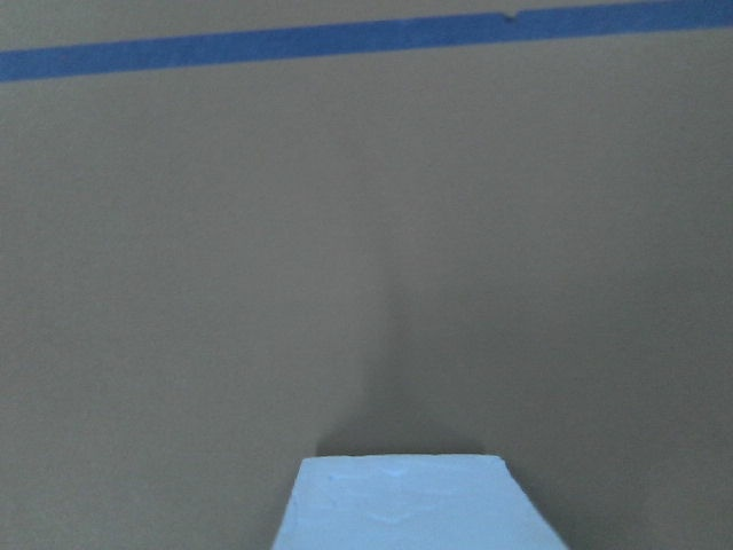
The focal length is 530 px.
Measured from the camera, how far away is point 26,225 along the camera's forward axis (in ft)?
0.56

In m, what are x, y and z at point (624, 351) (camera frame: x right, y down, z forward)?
(0.082, 0.023, 0.168)

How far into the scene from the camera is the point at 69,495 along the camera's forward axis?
0.557 ft

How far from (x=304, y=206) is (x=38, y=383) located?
10.2cm

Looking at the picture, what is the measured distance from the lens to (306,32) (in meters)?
0.17

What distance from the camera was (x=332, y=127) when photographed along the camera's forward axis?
170 millimetres

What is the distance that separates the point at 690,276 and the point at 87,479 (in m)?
0.20

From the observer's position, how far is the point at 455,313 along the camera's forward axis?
0.554ft

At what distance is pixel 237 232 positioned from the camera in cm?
17.0

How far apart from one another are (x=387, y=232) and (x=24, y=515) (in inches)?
5.82

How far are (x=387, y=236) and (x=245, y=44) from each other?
0.08 metres

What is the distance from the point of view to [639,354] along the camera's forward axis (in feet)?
0.55

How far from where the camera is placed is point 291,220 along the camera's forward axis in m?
0.17

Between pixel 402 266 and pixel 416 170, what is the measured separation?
0.102 ft

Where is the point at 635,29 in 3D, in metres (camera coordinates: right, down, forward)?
(0.086, -0.079, 0.169)

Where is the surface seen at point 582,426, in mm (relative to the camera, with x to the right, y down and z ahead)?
(68, 47, 168)

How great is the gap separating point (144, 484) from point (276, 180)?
10.6cm

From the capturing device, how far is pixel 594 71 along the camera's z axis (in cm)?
16.9
